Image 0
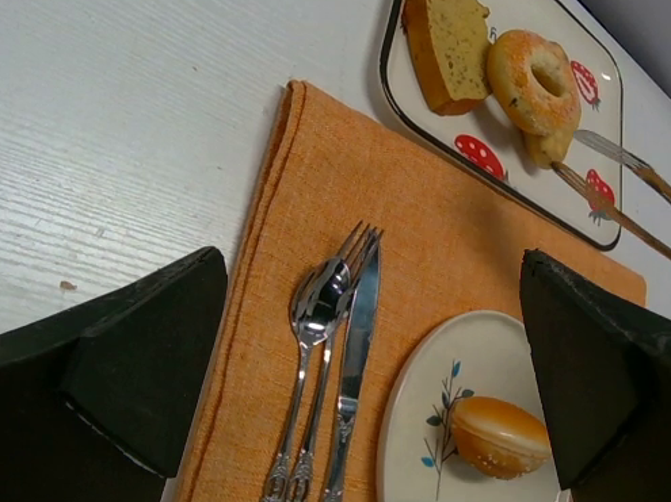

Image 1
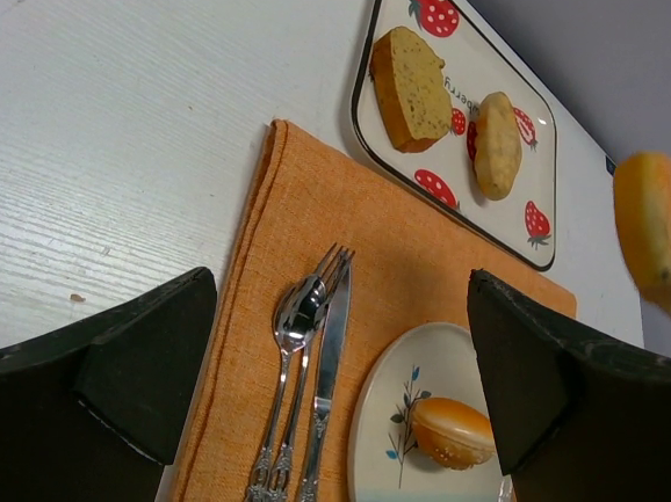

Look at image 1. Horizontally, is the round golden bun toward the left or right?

right

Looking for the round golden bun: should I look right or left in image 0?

right

